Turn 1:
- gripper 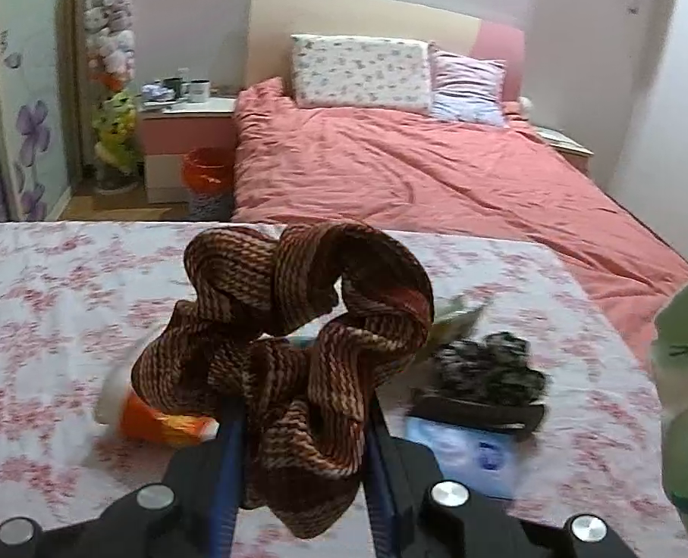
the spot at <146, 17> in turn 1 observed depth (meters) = 1.82
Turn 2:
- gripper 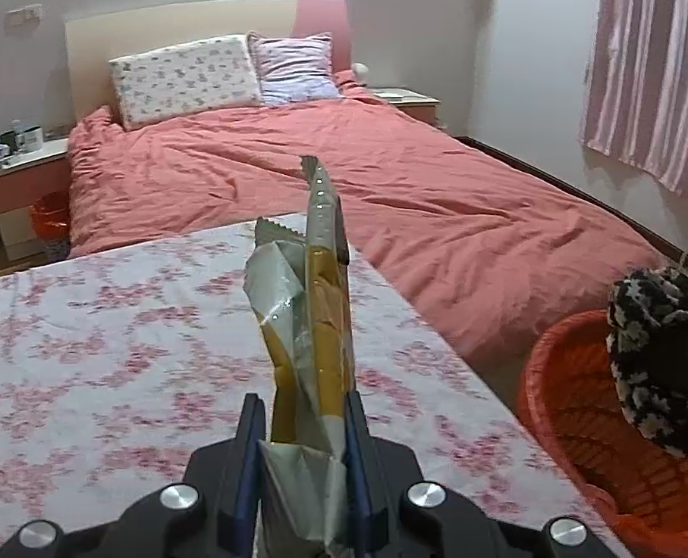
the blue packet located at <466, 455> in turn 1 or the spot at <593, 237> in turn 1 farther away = spot at <593, 237> in turn 1
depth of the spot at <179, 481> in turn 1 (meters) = 0.08
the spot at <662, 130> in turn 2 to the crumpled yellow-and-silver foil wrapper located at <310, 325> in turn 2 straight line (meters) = 2.58
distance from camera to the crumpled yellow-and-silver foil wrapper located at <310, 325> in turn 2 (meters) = 0.12
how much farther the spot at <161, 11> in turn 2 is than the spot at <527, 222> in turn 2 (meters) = 0.65
